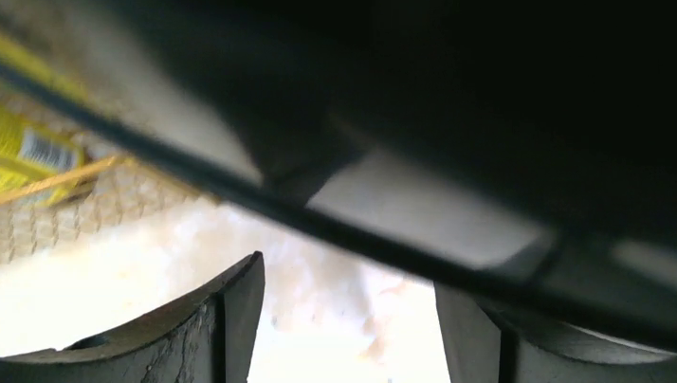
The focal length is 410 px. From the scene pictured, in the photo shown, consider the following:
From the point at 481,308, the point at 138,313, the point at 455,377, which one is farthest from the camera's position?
the point at 138,313

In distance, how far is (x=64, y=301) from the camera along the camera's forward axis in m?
0.280

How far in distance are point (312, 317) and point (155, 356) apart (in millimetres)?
206

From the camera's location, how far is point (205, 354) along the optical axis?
89 millimetres

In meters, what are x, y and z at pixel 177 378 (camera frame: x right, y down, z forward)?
(-0.029, 0.034, 0.076)

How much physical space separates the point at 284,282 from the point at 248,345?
14.8 cm

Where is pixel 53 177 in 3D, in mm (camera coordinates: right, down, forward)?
(-153, -7, 228)

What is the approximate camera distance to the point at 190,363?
0.267 ft

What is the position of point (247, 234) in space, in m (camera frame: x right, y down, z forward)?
(-0.061, 0.029, 0.280)

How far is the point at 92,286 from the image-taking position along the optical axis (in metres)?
0.281

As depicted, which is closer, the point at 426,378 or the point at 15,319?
the point at 426,378

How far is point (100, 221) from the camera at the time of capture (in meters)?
0.290

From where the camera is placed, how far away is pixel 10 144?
0.656 ft

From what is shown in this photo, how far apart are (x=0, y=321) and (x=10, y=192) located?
11.5 centimetres

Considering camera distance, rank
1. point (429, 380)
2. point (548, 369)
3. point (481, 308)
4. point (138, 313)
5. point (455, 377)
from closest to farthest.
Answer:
point (548, 369)
point (481, 308)
point (455, 377)
point (429, 380)
point (138, 313)

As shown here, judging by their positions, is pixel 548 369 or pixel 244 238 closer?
pixel 548 369

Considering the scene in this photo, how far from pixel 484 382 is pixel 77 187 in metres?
0.253

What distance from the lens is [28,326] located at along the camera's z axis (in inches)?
10.98

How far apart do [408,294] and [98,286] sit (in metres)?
0.207

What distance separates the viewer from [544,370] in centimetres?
6.2

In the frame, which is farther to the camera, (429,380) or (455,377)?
(429,380)

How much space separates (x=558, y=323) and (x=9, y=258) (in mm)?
343

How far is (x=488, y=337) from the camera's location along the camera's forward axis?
88 mm
